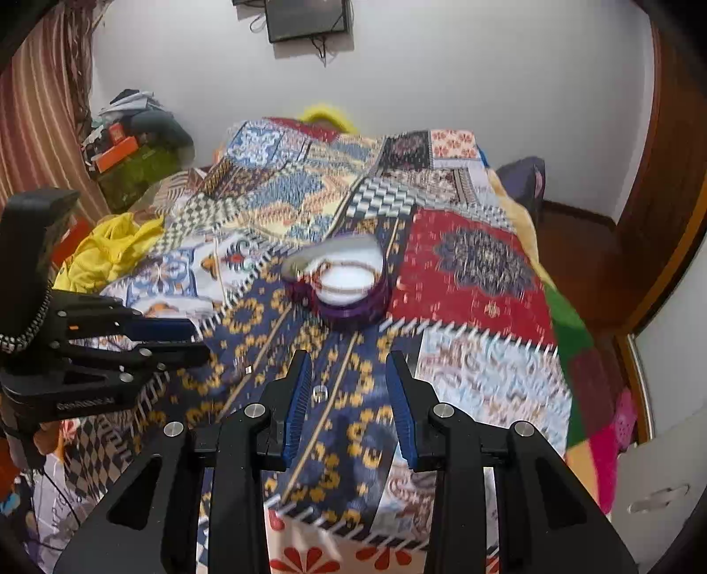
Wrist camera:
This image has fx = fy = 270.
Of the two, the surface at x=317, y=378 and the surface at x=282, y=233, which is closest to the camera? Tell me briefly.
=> the surface at x=317, y=378
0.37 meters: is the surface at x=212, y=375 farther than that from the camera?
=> no
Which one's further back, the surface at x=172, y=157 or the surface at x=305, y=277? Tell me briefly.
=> The surface at x=172, y=157 is farther.
